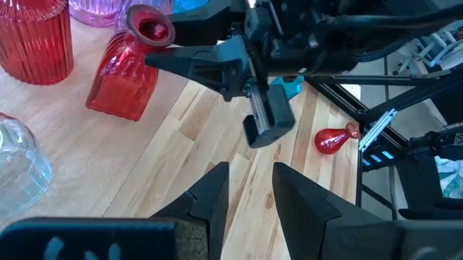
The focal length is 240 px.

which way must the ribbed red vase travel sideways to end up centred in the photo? right
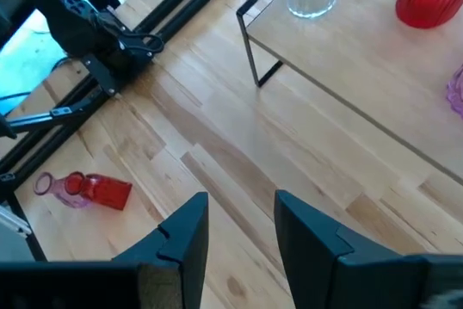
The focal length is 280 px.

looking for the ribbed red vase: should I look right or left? right
